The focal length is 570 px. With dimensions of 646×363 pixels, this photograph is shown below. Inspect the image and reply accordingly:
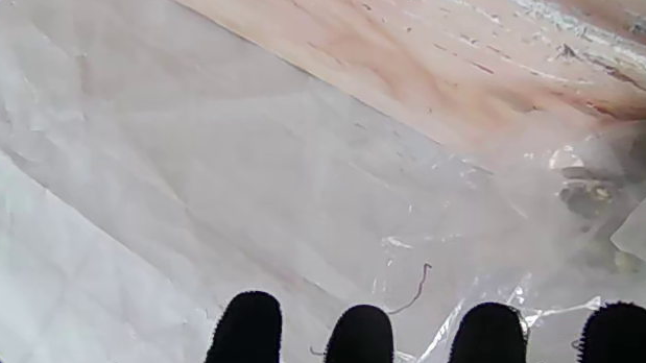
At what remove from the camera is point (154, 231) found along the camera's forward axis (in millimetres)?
555

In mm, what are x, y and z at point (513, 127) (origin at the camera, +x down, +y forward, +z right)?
(-32, 354, 117)

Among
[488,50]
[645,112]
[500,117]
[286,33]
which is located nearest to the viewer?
[645,112]

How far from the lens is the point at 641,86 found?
0.693 feet

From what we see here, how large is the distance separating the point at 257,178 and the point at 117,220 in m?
0.147

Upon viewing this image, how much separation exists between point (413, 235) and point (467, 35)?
282mm

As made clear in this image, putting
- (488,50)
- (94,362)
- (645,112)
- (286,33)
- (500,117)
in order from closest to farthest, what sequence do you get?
(645,112) → (488,50) → (500,117) → (286,33) → (94,362)

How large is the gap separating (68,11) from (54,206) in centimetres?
20.8

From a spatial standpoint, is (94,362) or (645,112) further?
(94,362)

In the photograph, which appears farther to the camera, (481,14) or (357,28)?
(357,28)

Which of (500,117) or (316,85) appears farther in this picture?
(316,85)

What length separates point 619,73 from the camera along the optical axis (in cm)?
21.2

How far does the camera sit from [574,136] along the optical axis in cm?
30.1

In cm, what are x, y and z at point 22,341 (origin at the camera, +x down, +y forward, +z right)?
(16.0, 55.4, -30.0)

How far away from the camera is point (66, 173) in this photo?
0.585m

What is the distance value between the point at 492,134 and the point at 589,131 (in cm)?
12.0

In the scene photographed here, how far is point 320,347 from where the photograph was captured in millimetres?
505

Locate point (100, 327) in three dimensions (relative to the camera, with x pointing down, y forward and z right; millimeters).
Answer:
(142, 542, -216)

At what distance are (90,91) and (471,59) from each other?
0.444 meters

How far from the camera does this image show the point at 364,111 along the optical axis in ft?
1.821

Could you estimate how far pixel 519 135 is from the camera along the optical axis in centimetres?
36.2

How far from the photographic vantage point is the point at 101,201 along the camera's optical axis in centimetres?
57.1

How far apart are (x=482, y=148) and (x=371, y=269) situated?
148 millimetres
